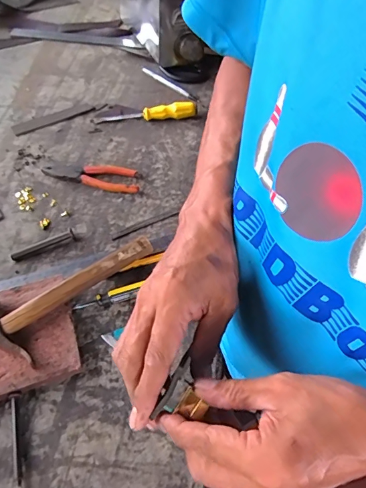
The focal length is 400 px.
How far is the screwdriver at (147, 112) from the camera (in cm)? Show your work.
Edges: (95, 117), (197, 109)
True span parallel to the image plane ≈ 19.7 cm
Apparent span = √((197 − 95)² + (117 − 109)²) = 102 px
Depth = focal length × true span / apparent span = 400 × 19.7 / 102 = 77.3 cm
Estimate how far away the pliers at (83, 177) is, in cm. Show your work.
Edges: (44, 173), (139, 186)
True span parallel to the image plane ≈ 16.5 cm
Apparent span = √((139 − 44)² + (186 − 173)²) = 96 px
Depth = focal length × true span / apparent span = 400 × 16.5 / 96 = 68.8 cm
